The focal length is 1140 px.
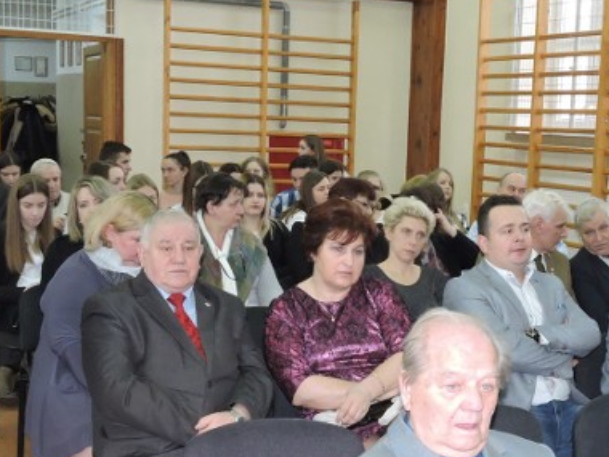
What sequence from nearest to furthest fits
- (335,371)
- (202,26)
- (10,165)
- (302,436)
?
1. (302,436)
2. (335,371)
3. (10,165)
4. (202,26)

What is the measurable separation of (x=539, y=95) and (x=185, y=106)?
3210 millimetres

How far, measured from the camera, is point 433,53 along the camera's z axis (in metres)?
10.9

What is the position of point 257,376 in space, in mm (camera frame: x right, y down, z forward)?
(-145, 458, 3546)

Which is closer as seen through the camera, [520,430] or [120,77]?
[520,430]

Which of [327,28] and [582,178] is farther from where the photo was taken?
[327,28]

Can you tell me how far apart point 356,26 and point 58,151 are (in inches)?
137

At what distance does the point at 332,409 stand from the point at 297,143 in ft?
24.1

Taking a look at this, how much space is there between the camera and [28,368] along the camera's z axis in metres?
5.26

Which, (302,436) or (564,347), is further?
(564,347)

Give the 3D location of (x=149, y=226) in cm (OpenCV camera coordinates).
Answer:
(-46, 0, 350)

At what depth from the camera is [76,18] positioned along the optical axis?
1014cm

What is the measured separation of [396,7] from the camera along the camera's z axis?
1111 centimetres

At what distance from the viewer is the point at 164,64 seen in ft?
33.6

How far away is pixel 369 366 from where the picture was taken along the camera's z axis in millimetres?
3626

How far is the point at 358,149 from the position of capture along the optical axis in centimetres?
1109

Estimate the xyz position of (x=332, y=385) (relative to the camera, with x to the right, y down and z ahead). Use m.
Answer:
(0.09, 0.48, 3.47)

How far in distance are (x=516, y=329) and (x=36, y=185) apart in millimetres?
2864

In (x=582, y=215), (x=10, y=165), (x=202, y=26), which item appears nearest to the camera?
(x=582, y=215)

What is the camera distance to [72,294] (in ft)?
13.1

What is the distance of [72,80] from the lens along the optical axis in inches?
449

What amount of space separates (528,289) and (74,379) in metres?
1.61

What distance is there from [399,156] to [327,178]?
4876 mm
